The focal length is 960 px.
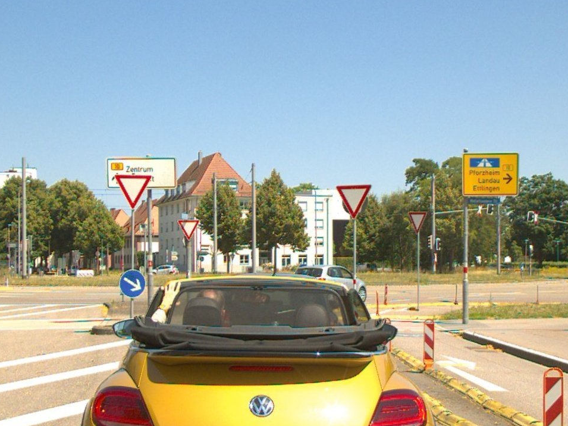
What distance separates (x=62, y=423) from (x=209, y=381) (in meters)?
5.13

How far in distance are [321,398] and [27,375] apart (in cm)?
1003

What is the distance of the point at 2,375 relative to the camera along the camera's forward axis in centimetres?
1362

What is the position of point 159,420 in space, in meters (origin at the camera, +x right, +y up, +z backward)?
(-0.56, -0.88, -4.25)

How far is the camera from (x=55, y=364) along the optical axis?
1495 cm

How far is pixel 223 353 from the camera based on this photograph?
4.46 meters

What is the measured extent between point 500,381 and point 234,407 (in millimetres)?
9552

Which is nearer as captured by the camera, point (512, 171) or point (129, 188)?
point (129, 188)

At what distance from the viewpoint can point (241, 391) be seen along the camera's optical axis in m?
4.35

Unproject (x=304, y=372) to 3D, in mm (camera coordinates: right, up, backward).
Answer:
(95, -712, -4477)

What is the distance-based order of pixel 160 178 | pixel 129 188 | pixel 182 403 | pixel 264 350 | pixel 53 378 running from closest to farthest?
pixel 182 403
pixel 264 350
pixel 53 378
pixel 129 188
pixel 160 178

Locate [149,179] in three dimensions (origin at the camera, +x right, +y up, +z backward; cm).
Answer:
(-299, 70, -2134)

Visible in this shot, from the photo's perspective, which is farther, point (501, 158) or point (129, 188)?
point (501, 158)

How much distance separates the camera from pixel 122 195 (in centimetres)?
2083

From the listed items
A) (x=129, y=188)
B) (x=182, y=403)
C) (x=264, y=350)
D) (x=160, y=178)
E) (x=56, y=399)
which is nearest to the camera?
(x=182, y=403)

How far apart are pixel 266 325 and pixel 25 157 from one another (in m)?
67.5

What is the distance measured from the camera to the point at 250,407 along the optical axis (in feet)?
14.1

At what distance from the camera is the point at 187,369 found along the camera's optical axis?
178 inches

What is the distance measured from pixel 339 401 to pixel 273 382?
12.7 inches

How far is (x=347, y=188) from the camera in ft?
71.2

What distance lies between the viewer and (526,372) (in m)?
14.4

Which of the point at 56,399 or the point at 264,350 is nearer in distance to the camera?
the point at 264,350

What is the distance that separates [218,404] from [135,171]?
70.3 feet
